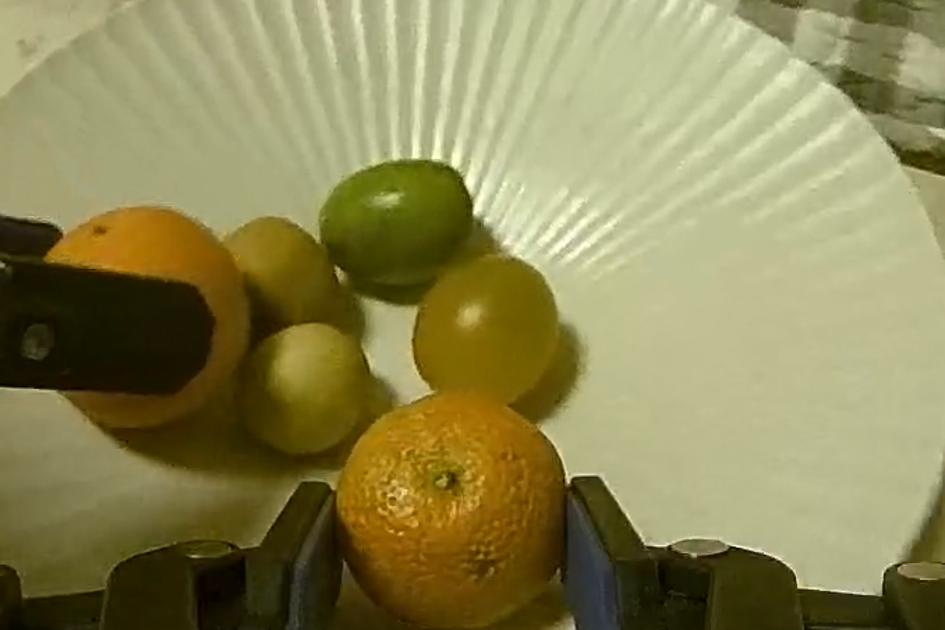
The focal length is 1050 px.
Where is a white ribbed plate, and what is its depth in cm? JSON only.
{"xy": [733, 243], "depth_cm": 21.7}
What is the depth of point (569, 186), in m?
0.239
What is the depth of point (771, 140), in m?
0.223
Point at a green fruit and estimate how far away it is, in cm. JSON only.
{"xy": [487, 332], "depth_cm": 19.6}
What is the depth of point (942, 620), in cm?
7.8
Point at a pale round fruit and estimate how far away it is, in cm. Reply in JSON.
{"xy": [308, 382], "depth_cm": 19.2}
